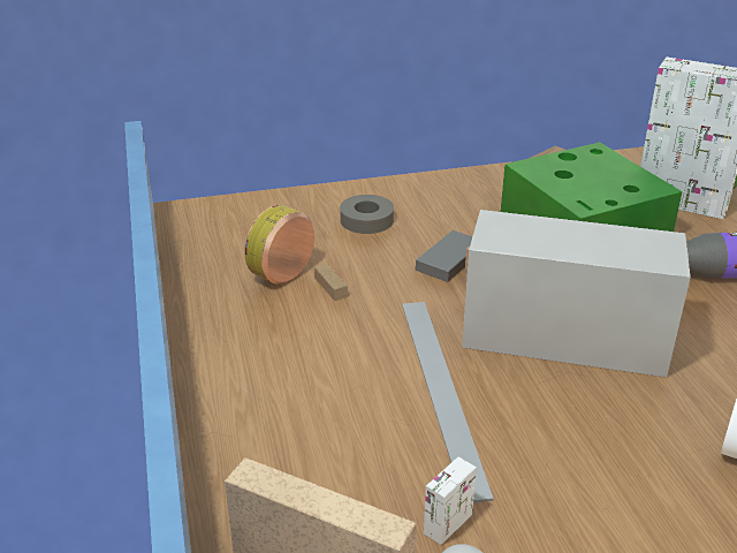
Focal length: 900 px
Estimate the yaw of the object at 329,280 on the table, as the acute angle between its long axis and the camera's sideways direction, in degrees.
62 degrees

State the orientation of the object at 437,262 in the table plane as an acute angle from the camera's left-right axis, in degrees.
55 degrees

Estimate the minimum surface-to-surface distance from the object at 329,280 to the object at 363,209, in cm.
10.1 centimetres

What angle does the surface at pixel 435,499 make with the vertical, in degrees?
1 degree

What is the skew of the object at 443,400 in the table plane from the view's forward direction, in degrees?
8 degrees

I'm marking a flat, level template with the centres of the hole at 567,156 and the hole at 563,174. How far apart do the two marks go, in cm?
5.2 centimetres

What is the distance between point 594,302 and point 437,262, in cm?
22.6 centimetres

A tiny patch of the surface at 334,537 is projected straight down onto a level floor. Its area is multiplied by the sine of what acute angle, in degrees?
0 degrees

